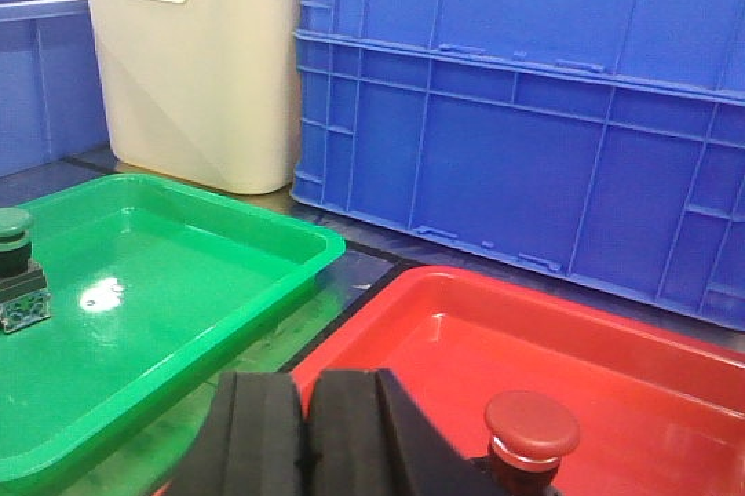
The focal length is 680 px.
1. open gripper how much for the red button located at 534,430? No need to be exact. Don't use digits.
three centimetres
2. Tell me which of the blue crate located at 596,182 and the red tray located at 652,482 sits nearer to the lens.
the red tray
3. For this photo, is the red button located at 534,430 or the green tray located at 159,265 closer to the camera?
the red button
